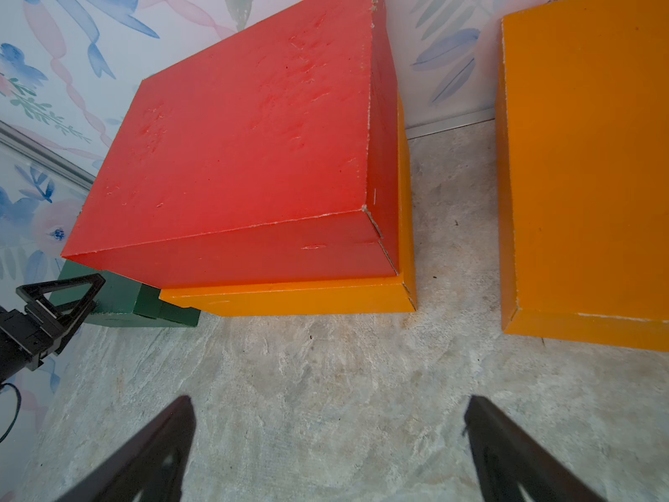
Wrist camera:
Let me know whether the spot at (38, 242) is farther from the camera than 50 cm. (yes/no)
yes

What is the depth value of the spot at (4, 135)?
60.1 cm

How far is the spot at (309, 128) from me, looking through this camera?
21.5 cm

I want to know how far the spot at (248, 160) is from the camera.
23.2 cm

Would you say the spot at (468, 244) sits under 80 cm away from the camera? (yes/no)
yes

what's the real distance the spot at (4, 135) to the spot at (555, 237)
97.9 cm

